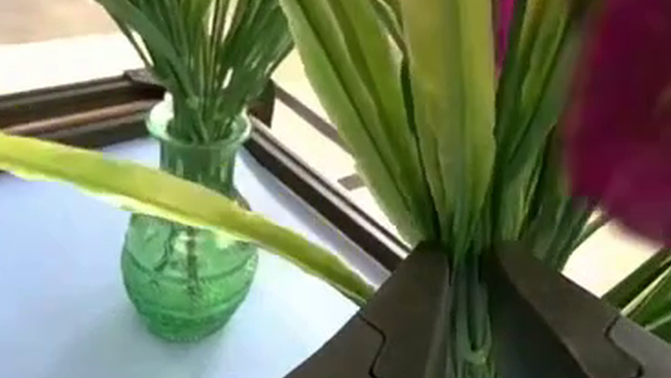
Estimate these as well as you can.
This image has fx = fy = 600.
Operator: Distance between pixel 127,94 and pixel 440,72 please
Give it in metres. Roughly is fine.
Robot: About 0.50 metres, straight-line.
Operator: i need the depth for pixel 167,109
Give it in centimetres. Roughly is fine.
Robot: Estimated at 31 centimetres.
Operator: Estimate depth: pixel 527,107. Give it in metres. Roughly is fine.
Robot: I'd say 0.11 metres.
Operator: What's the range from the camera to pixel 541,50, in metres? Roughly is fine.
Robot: The camera is 0.10 metres from pixel 541,50.
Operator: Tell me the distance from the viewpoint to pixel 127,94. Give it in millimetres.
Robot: Estimated at 547 millimetres.
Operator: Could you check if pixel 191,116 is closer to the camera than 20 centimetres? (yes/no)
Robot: no
